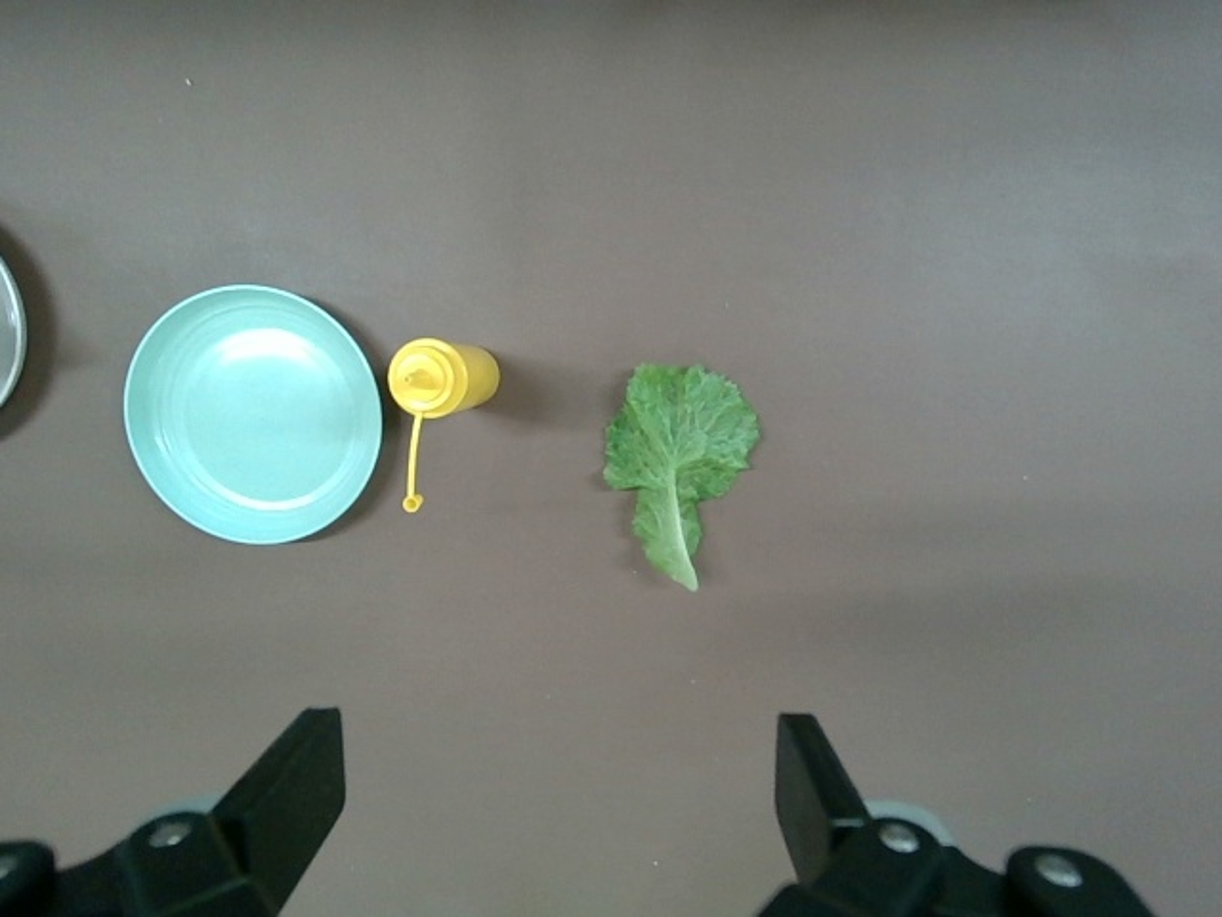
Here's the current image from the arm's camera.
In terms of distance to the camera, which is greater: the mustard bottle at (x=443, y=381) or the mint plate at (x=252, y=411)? The mint plate.
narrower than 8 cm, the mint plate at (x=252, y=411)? No.
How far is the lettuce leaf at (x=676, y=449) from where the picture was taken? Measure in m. About 0.566 m.
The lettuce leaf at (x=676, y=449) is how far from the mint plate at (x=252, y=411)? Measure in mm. About 333 mm.
